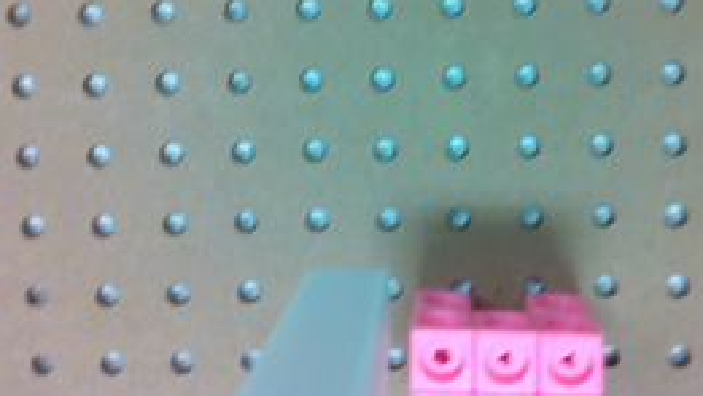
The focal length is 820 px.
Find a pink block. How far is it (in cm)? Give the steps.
Position in the image: (507, 343)
Edge pixels: (478, 352), (537, 352)
Size in the image = 537 - 478 = 59 px
Actual size ≈ 1.8 cm
Distance from the camera = focal length · actual size / size in the image = 820 · 1.8 / 59 = 25.0 cm
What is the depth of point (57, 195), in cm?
29.5
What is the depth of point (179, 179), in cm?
29.3
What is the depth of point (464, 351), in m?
0.254
